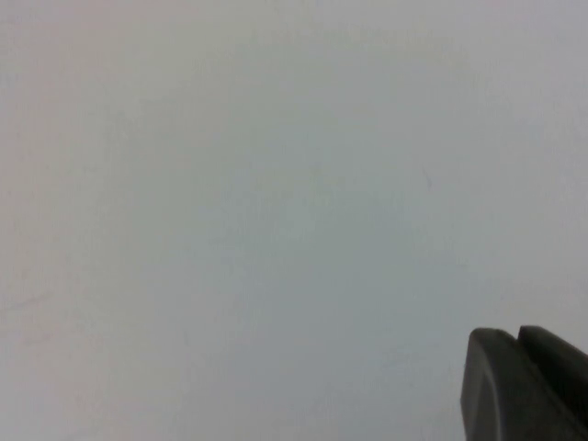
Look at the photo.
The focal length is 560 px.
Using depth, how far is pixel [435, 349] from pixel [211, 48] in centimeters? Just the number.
42.6
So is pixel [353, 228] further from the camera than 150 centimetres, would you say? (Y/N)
N
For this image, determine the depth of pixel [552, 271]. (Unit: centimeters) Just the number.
64.9
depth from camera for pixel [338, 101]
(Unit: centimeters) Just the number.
63.3
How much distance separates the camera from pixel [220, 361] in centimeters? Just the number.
64.0
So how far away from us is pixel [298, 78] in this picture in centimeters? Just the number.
63.0
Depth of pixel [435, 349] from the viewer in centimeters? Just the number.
64.6
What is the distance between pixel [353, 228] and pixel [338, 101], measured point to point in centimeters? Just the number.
14.5
